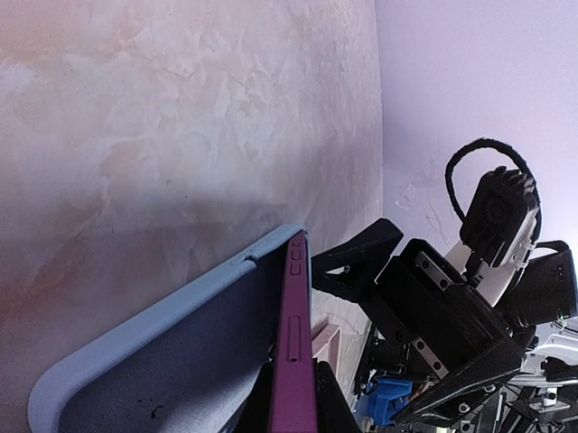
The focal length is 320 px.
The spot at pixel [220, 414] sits 11.7 centimetres from the camera.
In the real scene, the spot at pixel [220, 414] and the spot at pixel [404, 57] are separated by 65.4 centimetres, point to point.
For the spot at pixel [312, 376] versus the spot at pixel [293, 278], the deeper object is the spot at pixel [293, 278].
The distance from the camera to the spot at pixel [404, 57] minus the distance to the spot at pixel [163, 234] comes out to 47.0 centimetres.
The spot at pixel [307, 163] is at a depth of 19.7 centimetres.
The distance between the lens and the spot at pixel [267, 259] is 13.6 centimetres.
